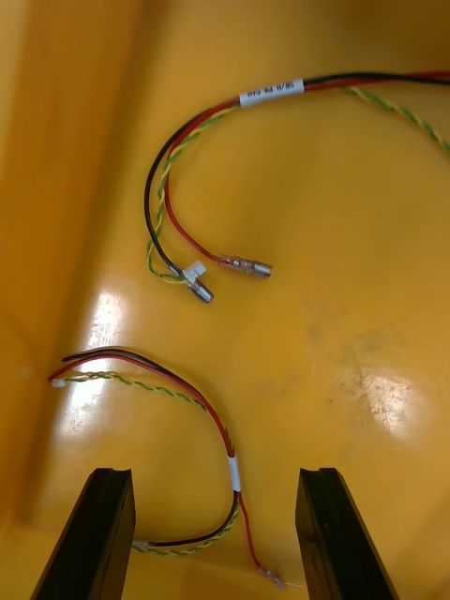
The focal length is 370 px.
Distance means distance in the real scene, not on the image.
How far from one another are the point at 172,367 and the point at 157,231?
0.065 metres

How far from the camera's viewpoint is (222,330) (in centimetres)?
16.8

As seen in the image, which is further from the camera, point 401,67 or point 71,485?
point 71,485

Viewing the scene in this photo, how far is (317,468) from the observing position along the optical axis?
0.198m

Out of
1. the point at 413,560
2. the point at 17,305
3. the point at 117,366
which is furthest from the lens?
the point at 413,560

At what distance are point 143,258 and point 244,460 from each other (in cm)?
11.8

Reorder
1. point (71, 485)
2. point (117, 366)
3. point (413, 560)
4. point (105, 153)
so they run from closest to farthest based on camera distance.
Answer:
point (105, 153)
point (117, 366)
point (71, 485)
point (413, 560)

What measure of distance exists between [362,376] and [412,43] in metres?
0.137

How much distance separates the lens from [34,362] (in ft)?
0.496

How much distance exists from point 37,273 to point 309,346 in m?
0.118

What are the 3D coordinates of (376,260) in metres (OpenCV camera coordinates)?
(0.068, -0.017, 0.158)

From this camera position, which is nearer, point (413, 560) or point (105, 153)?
point (105, 153)

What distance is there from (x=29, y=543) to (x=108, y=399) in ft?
0.325

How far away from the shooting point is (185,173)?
145 mm

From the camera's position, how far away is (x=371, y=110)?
0.138 meters

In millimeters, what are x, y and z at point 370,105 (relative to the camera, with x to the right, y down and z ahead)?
(58, -73, 138)

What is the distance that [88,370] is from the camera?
175 millimetres

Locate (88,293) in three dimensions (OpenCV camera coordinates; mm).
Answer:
(-56, -2, 162)

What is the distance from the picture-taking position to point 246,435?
0.618ft

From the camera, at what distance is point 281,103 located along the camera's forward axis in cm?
13.7

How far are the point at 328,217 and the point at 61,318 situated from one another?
12.2cm

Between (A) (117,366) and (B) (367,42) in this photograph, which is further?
(A) (117,366)

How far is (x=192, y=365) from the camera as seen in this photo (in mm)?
174
